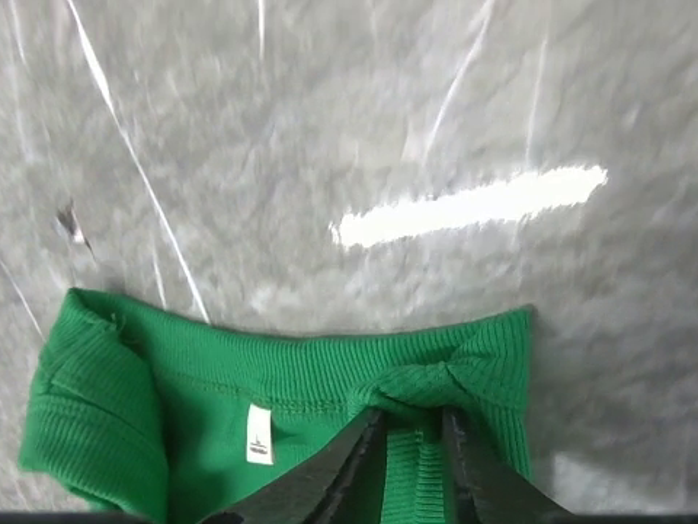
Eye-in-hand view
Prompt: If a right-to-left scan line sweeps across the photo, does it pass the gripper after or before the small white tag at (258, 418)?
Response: before

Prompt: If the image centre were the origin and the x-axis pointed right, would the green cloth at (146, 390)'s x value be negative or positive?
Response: negative

